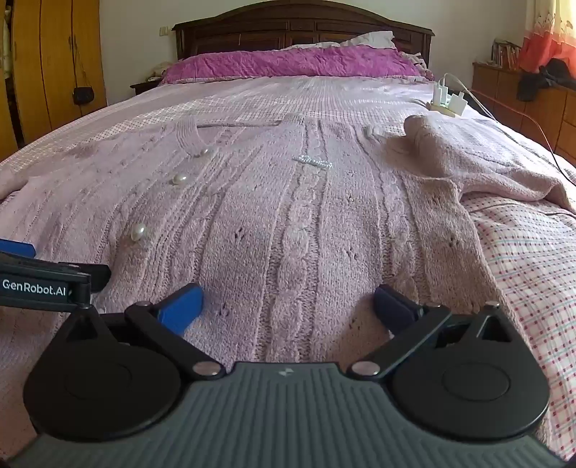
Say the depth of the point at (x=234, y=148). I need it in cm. 28.1 cm
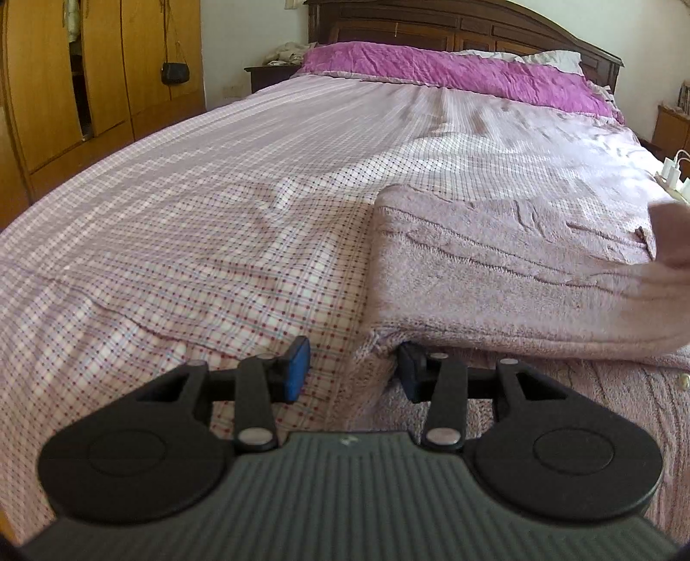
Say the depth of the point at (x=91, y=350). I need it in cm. 14.6 cm
